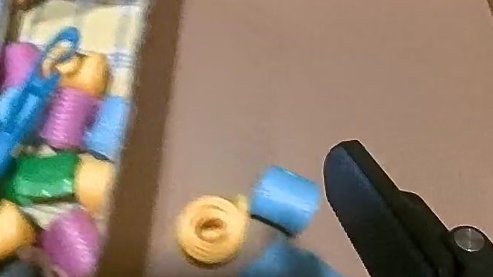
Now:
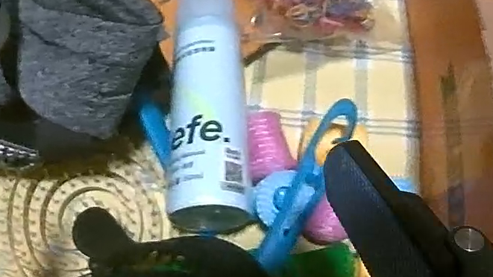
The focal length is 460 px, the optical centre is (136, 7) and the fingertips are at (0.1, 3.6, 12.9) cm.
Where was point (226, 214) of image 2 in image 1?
out of view
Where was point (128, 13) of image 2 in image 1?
out of view
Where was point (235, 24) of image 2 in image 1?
out of view
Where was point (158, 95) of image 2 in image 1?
out of view
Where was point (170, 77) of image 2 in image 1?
out of view
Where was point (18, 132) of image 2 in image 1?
out of view
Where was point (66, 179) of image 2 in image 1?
out of view
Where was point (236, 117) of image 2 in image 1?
out of view
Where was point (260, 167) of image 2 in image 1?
[6, 83]
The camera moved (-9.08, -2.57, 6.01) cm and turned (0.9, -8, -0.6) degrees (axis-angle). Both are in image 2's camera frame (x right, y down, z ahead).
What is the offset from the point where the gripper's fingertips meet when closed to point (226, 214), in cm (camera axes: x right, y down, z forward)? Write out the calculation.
In image 1: out of view, so can't triangulate
Estimated depth ≈ 16.0 cm
Right of the camera ≈ 3.4 cm
Down from the camera ≈ 7.9 cm
Offset = (right, down, depth) - fingertips = (3.4, 7.9, 16.0) - (0.1, 3.6, 12.9) = (3.3, 4.3, 3.1) cm
Between the fingers? no
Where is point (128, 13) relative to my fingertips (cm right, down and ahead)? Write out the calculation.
In image 1: out of view, so can't triangulate
Estimated depth ≈ 18.9 cm
Right of the camera = (x - centre x) · depth / focal length = (128 - 136) · 18.9 / 460 = -0.3 cm
Down from the camera = (y - centre y) · depth / focal length = (13 - 7) · 18.9 / 460 = 0.2 cm
Offset = (right, down, depth) - fingertips = (-0.3, 0.2, 18.9) - (0.1, 3.6, 12.9) = (-0.4, -3.4, 6.0) cm
Between the fingers? no
